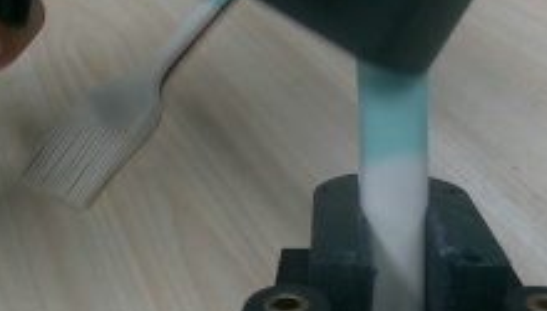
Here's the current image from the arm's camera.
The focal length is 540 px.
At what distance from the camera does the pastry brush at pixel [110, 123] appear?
19.3 centimeters.
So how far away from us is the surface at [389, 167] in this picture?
7.6 centimeters.
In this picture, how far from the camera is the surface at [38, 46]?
24.6 centimeters.
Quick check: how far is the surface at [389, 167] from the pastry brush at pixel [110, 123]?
13.8 centimeters.
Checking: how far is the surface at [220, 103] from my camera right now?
19.7 centimeters.
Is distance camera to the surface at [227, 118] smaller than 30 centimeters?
Yes.
